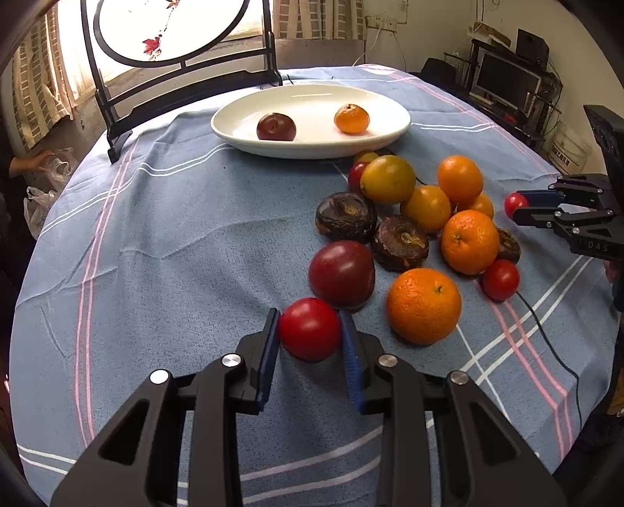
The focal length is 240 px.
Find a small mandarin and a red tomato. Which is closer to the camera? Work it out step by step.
Small mandarin: at (351, 118), depth ≈ 24.3 cm
Red tomato: at (309, 328), depth ≈ 10.5 cm
Depths: 10.5 < 24.3
Closer to the camera: red tomato
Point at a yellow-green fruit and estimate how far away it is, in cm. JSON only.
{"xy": [387, 179], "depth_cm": 15.4}
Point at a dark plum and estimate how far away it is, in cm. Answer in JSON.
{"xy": [275, 127], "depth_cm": 21.1}
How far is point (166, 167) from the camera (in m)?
0.247
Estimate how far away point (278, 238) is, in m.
0.173
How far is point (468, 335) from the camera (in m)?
0.122
